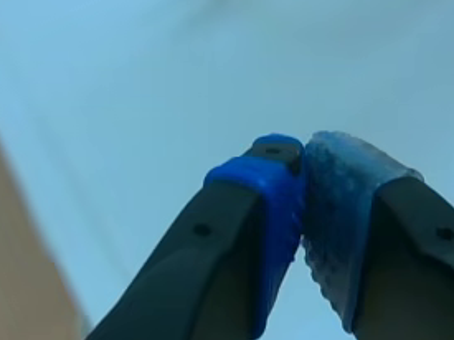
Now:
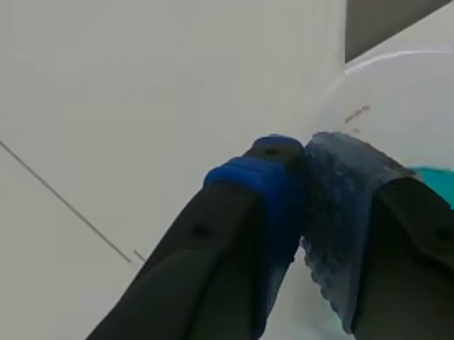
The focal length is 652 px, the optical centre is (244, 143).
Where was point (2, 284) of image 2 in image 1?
out of view
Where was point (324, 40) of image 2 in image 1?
out of view
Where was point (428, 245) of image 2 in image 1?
on the gripper
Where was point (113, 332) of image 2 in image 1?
on the gripper
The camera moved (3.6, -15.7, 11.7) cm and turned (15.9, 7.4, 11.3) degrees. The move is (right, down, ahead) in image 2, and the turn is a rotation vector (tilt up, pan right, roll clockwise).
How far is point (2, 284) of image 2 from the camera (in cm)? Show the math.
Same point in image 1: out of view, so can't triangulate
Depth by eye: about 31.0 cm
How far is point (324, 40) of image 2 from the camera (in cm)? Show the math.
Same point in image 1: out of view, so can't triangulate
Depth by eye: about 38.2 cm
